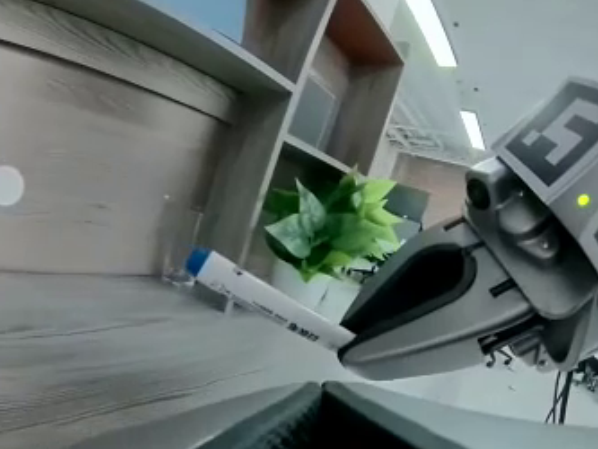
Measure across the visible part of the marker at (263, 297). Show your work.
Physical span ~ 9.4 cm
Endpoints: (188, 257), (345, 342)
Apparent span = sqrt((345 - 188)**2 + (342 - 257)**2) = 179 px
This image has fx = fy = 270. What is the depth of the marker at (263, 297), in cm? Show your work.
Distance from the camera = focal length * physical span / apparent span = 270 * 9.4 / 179 = 14.2 cm
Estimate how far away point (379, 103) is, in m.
0.537
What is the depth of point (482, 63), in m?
2.356
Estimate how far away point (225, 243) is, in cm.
39.5
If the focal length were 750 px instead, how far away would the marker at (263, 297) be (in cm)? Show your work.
Distance from the camera = focal length * physical span / apparent span = 750 * 9.4 / 179 = 39.4 cm
